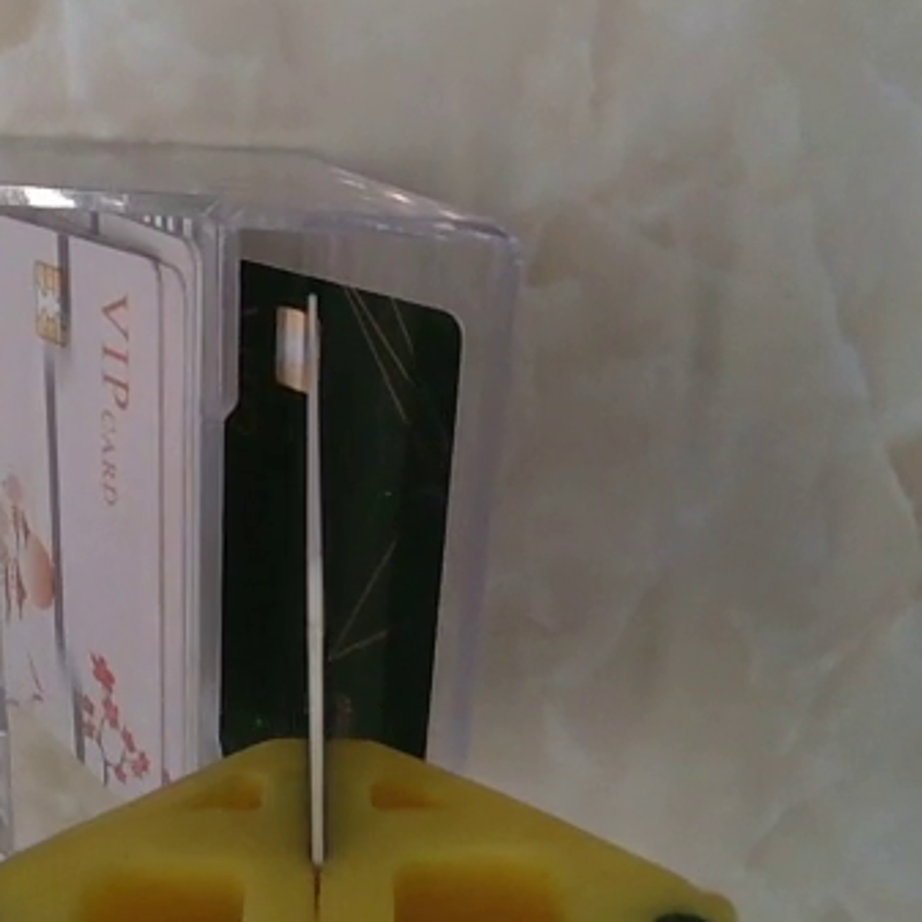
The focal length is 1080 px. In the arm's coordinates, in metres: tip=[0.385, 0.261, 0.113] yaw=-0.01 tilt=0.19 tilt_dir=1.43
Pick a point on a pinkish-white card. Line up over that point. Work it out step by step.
Pinkish-white card: at (97, 518)
Where the gripper would land: (308, 553)
Offset right in the image ~ -0.030 m
Offset up in the image ~ 0.001 m
Image right, in the arm's axes = (cos(yaw), sin(yaw)) = (cos(-0.01), sin(-0.01)) = (1.000, -0.010)
Image up, in the arm's axes = (-sin(yaw), cos(yaw)) = (0.010, 1.000)
Move = offset right * image right + offset up * image up = -0.030 * (1.000, -0.010) + 0.001 * (0.010, 1.000) = (-0.030, 0.001) m
Goal = tip + move = (0.385, 0.261) + (-0.030, 0.001) = (0.355, 0.262) m
Length of the move = sqrt((-0.030)**2 + 0.001**2) = 0.030 m
Already lined up (within 0.02 m)? 0.030 >= 0.02, so no
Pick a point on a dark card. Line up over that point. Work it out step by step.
Dark card: at (389, 545)
Where the gripper would land: (308, 553)
Offset right in the image ~ 0.010 m
Offset up in the image ~ 0.003 m
Image right, in the arm's axes = (cos(yaw), sin(yaw)) = (cos(-0.01), sin(-0.01)) = (1.000, -0.010)
Image up, in the arm's axes = (-sin(yaw), cos(yaw)) = (0.010, 1.000)
Move = offset right * image right + offset up * image up = 0.010 * (1.000, -0.010) + 0.003 * (0.010, 1.000) = (0.010, 0.003) m
Goal = tip + move = (0.385, 0.261) + (0.010, 0.003) = (0.395, 0.264) m
Length of the move = sqrt(0.010**2 + 0.003**2) = 0.010 m
Already lined up (within 0.02 m)? 0.010 < 0.02, so yes
